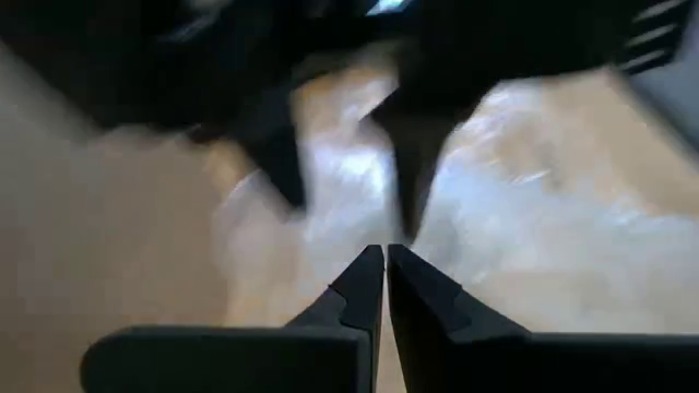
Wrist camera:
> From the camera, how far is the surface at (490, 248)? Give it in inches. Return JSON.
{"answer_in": 12.2}
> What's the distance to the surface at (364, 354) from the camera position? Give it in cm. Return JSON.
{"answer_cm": 4.0}
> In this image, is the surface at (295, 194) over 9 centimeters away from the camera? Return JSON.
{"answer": true}
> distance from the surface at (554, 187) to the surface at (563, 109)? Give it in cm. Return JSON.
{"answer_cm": 11.2}
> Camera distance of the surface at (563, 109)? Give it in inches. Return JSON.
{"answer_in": 15.1}
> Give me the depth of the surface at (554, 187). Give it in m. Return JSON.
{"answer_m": 0.326}
